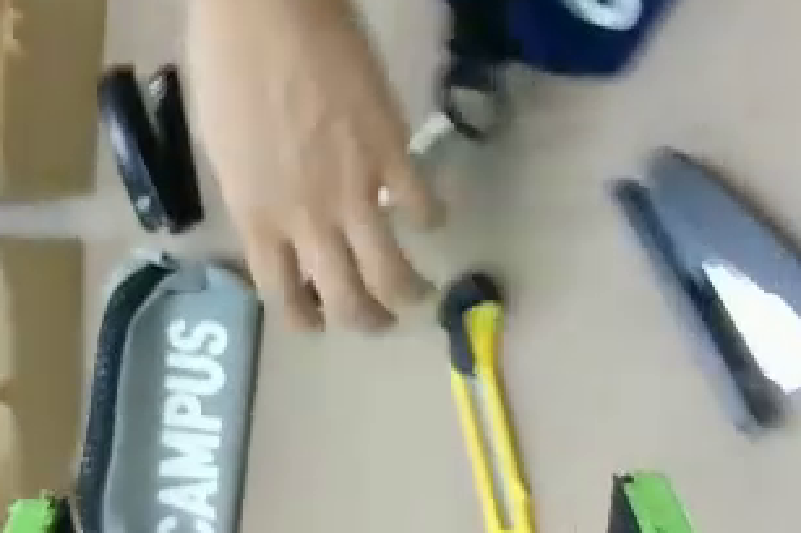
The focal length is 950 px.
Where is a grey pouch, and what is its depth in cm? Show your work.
Position in the image: (173, 419)
Edges: (93, 417), (249, 434)
Apparent size = √((249 - 93)² + (434 - 417)²) = 157 px
Actual size ≈ 9.8 cm
Depth = focal length · actual size / apparent size = 950 · 9.8 / 157 = 59.3 cm
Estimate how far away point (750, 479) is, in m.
0.361
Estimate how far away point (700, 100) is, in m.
0.385
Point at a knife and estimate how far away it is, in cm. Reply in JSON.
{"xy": [491, 435], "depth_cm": 46.1}
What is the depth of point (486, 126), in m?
0.415
